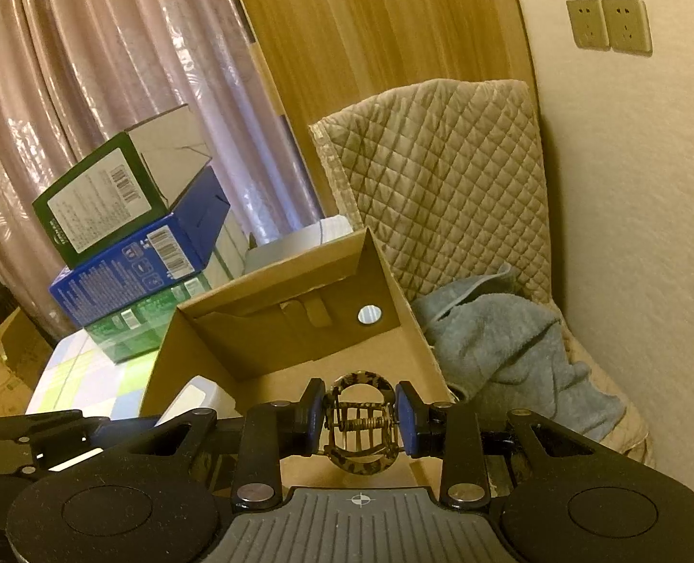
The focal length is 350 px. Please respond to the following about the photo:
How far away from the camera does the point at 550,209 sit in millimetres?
751

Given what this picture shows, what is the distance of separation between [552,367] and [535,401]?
2.70 inches

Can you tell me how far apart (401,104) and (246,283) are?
1.346 ft

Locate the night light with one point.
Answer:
[193, 398]

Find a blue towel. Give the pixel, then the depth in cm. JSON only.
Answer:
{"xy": [505, 346], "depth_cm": 56.2}

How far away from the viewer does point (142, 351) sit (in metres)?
0.521

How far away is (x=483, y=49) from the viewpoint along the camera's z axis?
543 mm

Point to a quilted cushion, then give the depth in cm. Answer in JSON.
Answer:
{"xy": [438, 173], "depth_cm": 60.2}

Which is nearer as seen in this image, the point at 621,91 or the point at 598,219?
the point at 621,91

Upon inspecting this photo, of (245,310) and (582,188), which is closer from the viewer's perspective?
(245,310)

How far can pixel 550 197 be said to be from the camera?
728mm

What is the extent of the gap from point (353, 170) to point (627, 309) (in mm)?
604

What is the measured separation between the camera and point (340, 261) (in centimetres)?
33.5

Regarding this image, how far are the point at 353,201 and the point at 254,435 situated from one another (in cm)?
55.5

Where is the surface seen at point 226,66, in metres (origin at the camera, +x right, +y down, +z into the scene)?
(-0.476, -0.851, 1.176)

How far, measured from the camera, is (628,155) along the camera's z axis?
436 millimetres

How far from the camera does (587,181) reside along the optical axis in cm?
57.6

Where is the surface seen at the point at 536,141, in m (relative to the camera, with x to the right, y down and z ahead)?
(0.358, -0.274, 0.582)

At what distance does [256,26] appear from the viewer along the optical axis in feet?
1.539

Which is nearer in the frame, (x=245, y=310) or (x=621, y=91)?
(x=245, y=310)
